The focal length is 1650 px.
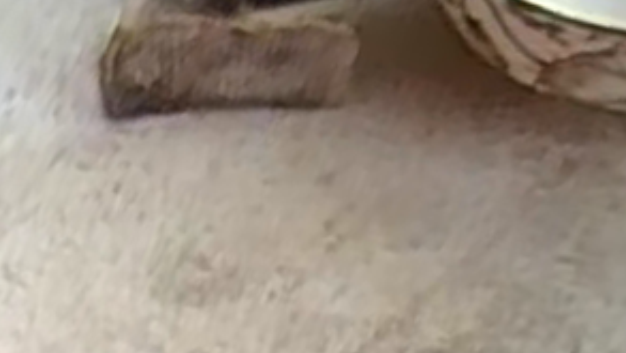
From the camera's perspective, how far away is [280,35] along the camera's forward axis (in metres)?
0.62

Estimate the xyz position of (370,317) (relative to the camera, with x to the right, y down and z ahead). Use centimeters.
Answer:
(2.0, 4.9, 57.2)

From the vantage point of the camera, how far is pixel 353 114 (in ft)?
2.08

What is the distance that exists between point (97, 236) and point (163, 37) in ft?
0.26

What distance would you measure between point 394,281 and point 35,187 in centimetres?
13.5

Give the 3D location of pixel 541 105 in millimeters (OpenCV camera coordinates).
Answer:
(90, -28, 644)

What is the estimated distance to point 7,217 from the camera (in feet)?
1.97

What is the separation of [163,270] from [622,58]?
17.7 centimetres

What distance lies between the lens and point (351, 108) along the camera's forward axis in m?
0.63

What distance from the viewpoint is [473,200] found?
61.5 centimetres

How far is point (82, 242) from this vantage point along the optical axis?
593mm

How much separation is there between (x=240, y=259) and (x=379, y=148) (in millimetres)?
78

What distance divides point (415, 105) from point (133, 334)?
15.2 cm

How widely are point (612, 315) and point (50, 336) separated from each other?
193 millimetres

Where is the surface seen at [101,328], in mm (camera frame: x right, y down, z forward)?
(-70, 51, 564)

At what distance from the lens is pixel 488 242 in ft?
1.97

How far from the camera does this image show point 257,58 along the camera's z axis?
24.57 inches

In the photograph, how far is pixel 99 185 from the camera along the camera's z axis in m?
0.61
